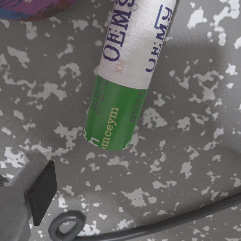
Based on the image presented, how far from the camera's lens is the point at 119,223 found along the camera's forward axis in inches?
5.12

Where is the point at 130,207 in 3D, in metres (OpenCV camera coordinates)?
(0.006, 0.048, 0.126)

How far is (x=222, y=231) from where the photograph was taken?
0.128 m

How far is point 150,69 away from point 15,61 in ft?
0.198

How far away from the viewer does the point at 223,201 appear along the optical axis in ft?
0.384

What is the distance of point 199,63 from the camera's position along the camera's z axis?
97 millimetres

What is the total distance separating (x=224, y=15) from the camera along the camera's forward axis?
9.0 cm

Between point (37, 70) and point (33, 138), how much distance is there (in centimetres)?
3.4

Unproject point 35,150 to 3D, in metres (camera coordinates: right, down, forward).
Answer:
(-0.043, 0.015, 0.117)

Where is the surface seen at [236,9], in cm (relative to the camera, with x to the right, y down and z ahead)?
(4.7, -4.4, 8.8)

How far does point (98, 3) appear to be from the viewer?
0.299ft

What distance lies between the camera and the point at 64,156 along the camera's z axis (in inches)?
4.60

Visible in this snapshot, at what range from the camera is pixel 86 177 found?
120mm

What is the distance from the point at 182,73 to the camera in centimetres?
9.8
